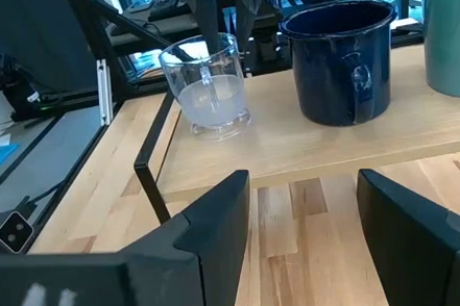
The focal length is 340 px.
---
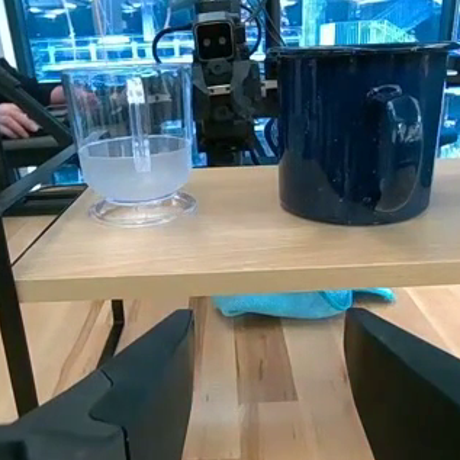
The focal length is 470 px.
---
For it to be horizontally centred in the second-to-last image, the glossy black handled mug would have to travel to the left.
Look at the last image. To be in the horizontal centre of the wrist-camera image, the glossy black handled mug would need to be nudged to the left.
